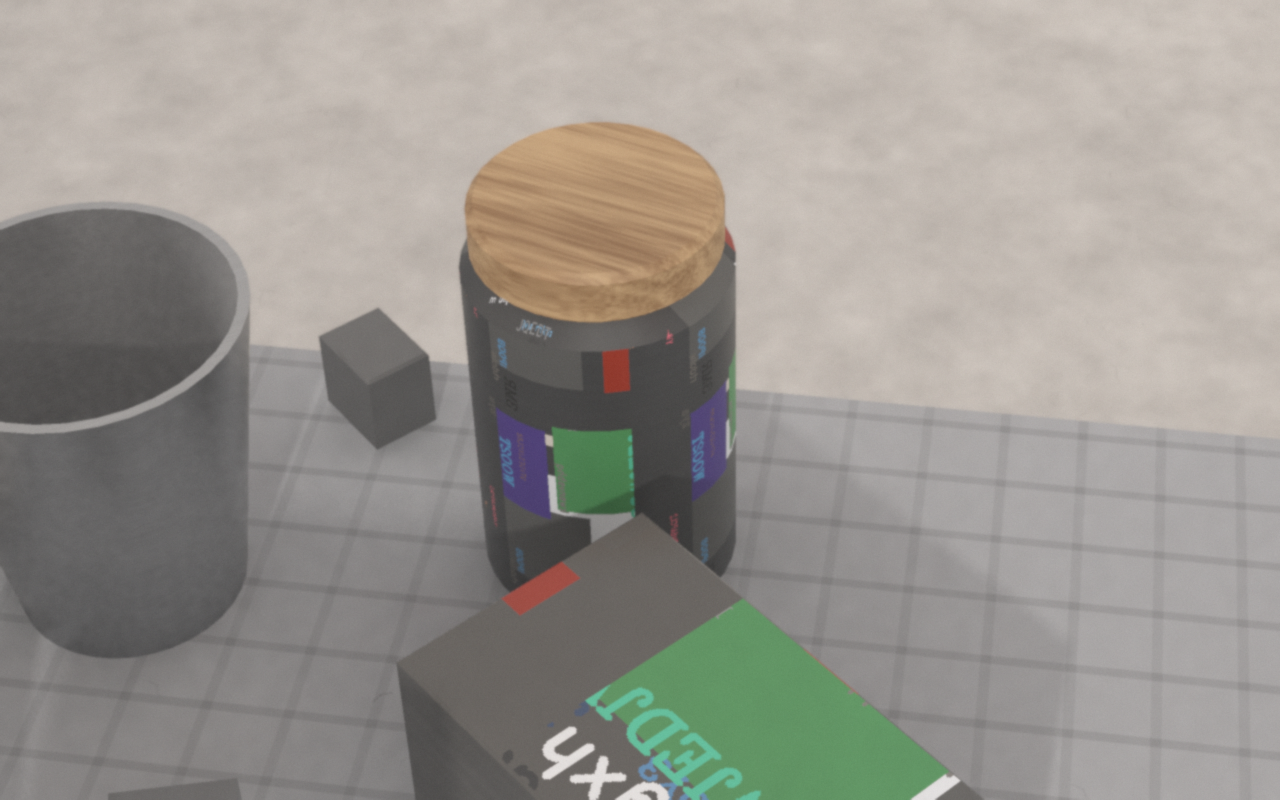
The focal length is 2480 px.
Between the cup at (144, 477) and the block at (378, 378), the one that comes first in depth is the cup.
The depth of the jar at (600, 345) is five hundred eighty-three millimetres.
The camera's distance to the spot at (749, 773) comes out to five hundred twenty-three millimetres.
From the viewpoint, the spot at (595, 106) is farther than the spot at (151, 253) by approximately one thousand two hundred fifty-three millimetres.
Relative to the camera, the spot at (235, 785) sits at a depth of five hundred eighty-two millimetres.
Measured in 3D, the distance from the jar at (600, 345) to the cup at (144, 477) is one hundred sixteen millimetres.
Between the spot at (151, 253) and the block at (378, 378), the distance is seventy-eight millimetres.
